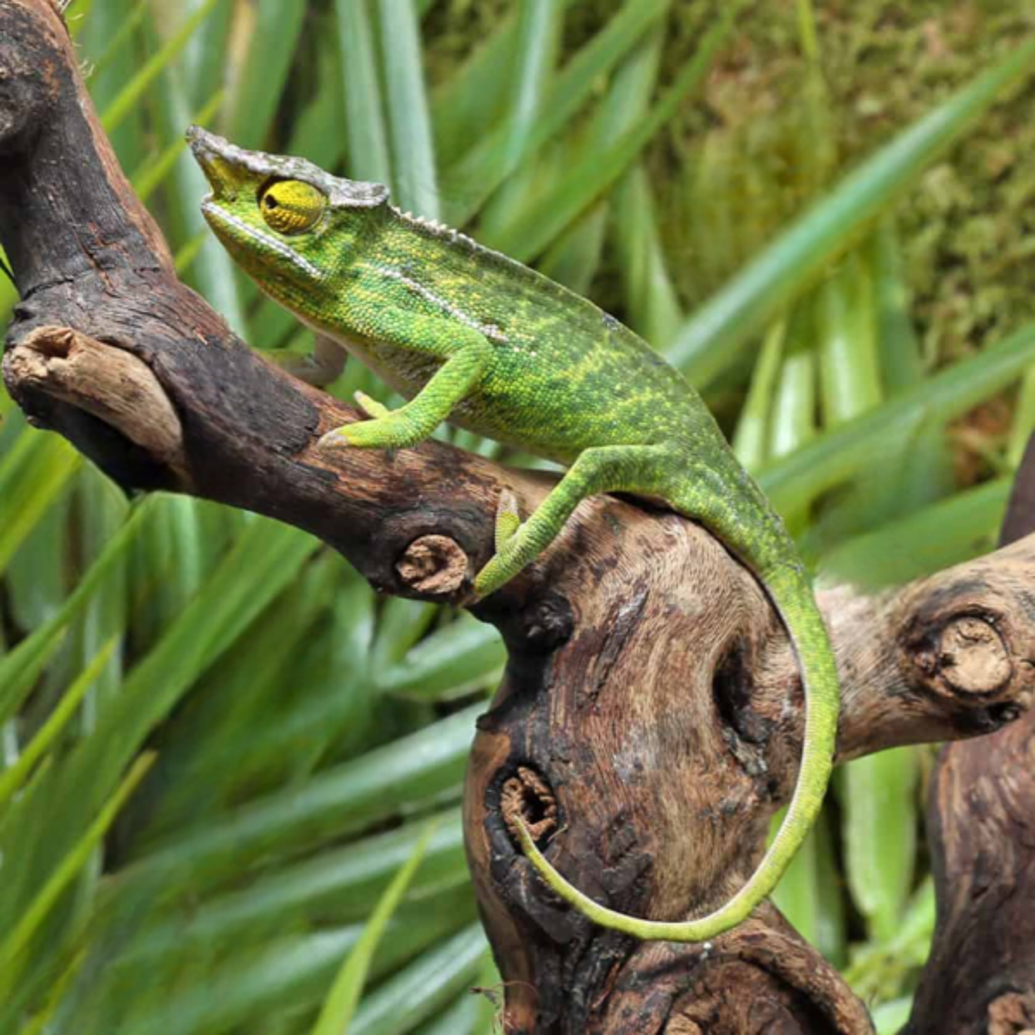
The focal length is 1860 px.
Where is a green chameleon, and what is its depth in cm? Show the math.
Location: (526, 404)
Endpoints: (195, 128), (830, 763)
Apparent span = √((830 − 195)² + (763 − 128)²) = 898 px
Physical span ≈ 12.0 cm
Distance = focal length × physical span / apparent span = 1860 × 12.0 / 898 = 24.9 cm
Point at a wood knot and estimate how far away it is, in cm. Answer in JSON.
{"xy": [528, 804], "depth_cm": 24.2}
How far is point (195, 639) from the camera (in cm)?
31.8
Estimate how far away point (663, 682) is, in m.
0.248
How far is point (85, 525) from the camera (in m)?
0.289
